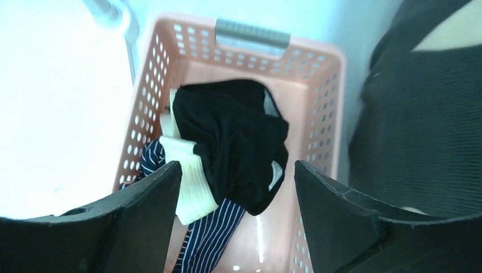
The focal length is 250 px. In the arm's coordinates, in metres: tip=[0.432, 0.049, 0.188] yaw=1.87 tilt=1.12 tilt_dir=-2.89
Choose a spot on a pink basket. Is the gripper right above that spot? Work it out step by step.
Pink basket: at (188, 59)
Spot straight below the gripper: (228, 174)
Offset right in the image ≈ -0.050 m
Offset up in the image ≈ 0.154 m
Image right, in the arm's axes = (cos(yaw), sin(yaw)) = (cos(1.87), sin(1.87)) = (-0.295, 0.956)
Image up, in the arm's axes = (-sin(yaw), cos(yaw)) = (-0.956, -0.295)
Move = offset right × image right + offset up × image up = -0.050 × (-0.295, 0.956) + 0.154 × (-0.956, -0.295) = (-0.132, -0.093) m
Goal = tip + move = (0.432, 0.049) + (-0.132, -0.093) = (0.300, -0.044) m
Distance to move = √((-0.132)² + (-0.093)²) = 0.161 m
Lined up (within 0.02 m)? 0.161 ≥ 0.02, so no
